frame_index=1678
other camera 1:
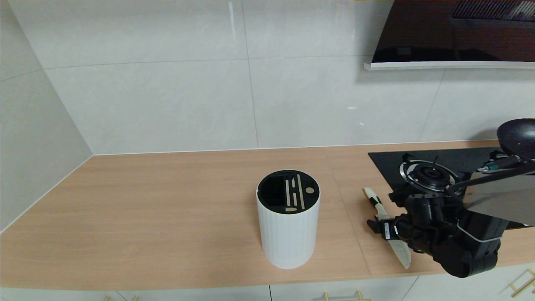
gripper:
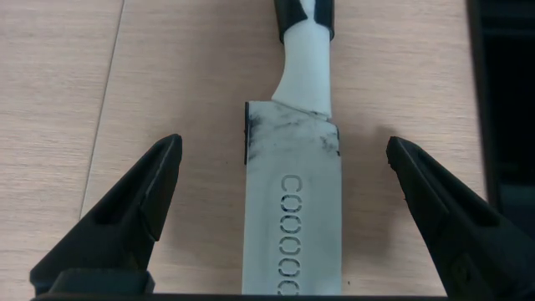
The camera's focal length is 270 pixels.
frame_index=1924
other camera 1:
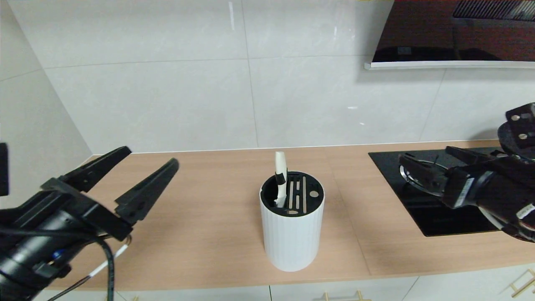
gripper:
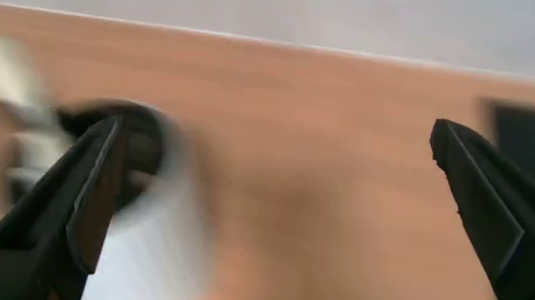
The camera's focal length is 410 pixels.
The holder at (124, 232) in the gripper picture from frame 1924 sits 0.32 m from the camera.
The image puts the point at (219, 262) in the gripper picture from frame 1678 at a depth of 0.14 m.
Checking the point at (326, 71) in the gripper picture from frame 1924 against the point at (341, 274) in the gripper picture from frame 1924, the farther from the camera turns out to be the point at (326, 71) in the gripper picture from frame 1924.
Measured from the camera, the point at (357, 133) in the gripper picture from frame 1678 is 0.15 m away.
